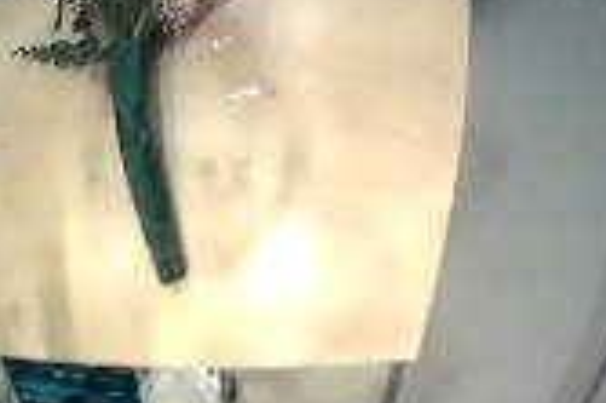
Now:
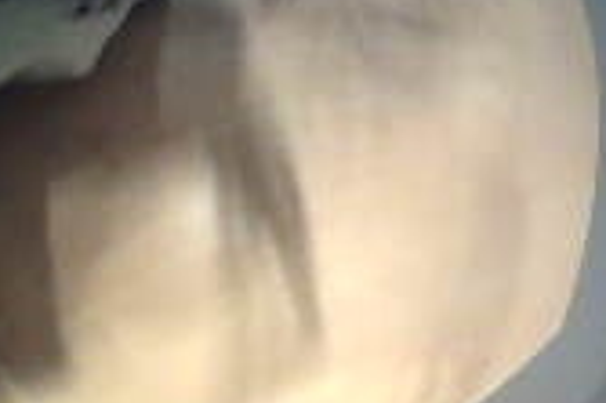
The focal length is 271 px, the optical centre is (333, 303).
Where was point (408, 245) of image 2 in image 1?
[312, 269]
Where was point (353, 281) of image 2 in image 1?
[295, 272]
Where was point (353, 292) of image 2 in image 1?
[294, 275]
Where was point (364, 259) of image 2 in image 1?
[299, 268]
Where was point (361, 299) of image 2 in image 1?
[296, 277]
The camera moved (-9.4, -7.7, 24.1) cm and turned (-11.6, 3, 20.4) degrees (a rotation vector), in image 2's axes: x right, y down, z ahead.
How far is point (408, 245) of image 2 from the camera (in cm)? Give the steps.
Same point in image 1: (312, 269)
Lens distortion: small
With the camera's turn undone = (312, 269) rotated by (11.6, -3, -20.4) degrees = (276, 225)
Disparity in x = 276 - 408 = -132 px
Pixels from centre = 276 - 333 = -57 px
Depth = (focal length * move right - pixels from centre * move ahead) / disparity = (271 * (-9.4) - (-57) * 24.1) / (-132) = (-2547.4 - (-1373.7)) / (-132) = -1173.7 / (-132) = 8.9 cm
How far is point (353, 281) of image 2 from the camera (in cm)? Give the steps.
Same point in image 1: (295, 272)
Lens distortion: small
With the camera's turn undone = (295, 272) rotated by (11.6, -3, -20.4) degrees = (260, 234)
Disparity in x = 260 - 353 = -93 px
Pixels from centre = 260 - 333 = -73 px
Depth = (focal length * move right - pixels from centre * move ahead) / disparity = (271 * (-9.4) - (-73) * 24.1) / (-93) = (-2547.4 - (-1759.3)) / (-93) = -788.1 / (-93) = 8.5 cm
